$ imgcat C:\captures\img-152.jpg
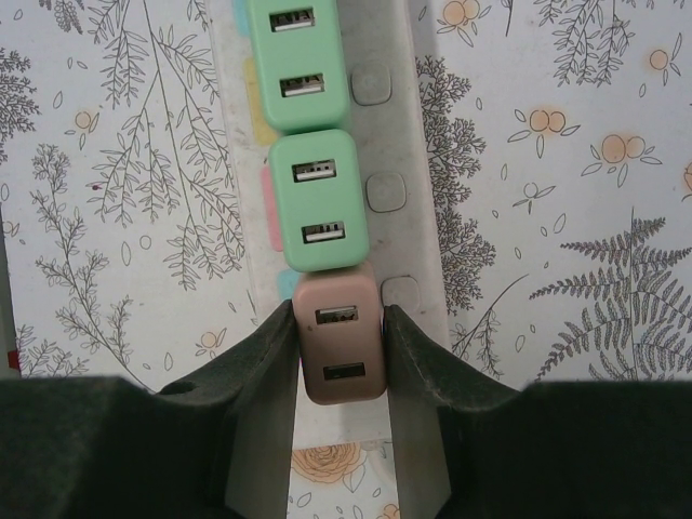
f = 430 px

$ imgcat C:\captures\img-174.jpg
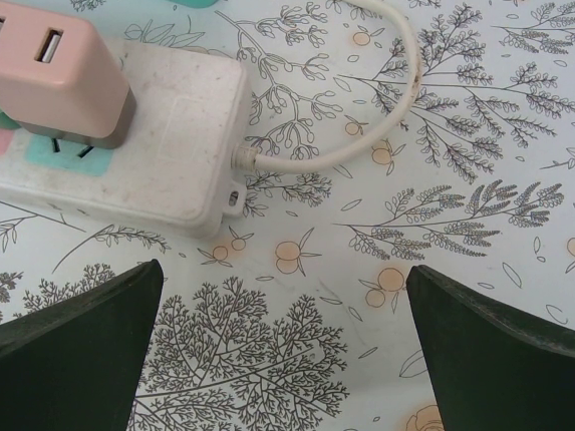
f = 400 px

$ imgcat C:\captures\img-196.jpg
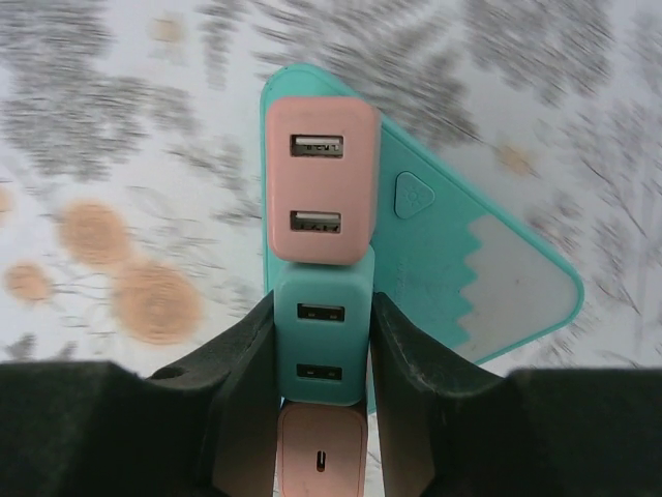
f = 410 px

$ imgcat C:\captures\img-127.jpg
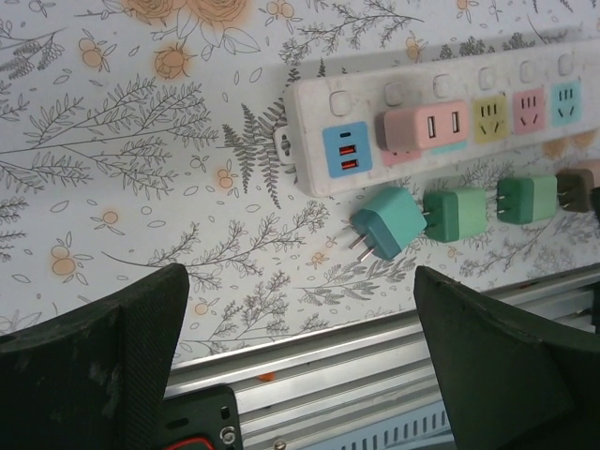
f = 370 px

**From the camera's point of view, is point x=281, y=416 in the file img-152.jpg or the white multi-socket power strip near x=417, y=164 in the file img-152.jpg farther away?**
the white multi-socket power strip near x=417, y=164 in the file img-152.jpg

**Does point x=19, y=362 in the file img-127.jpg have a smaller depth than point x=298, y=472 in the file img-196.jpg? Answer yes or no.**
yes

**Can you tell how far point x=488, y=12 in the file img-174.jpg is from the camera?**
8.7 in

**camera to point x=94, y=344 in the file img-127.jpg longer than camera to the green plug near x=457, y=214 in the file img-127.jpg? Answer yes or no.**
no

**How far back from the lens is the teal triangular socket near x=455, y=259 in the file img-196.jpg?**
5.5 in

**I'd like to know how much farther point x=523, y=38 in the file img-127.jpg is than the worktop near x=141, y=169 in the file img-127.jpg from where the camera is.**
3.2 in

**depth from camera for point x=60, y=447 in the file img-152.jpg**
1.2 in

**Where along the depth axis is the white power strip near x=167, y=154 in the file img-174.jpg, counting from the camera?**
6.3 in

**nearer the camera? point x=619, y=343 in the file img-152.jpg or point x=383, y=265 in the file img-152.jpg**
point x=383, y=265 in the file img-152.jpg

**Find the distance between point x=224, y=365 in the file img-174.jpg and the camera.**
6.5 in

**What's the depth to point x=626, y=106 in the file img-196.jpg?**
6.8 in

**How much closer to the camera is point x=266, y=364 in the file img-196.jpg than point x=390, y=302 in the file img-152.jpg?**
2.8 in

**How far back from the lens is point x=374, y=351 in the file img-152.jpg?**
5.0 in

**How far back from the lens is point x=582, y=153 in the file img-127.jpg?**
14.5 in

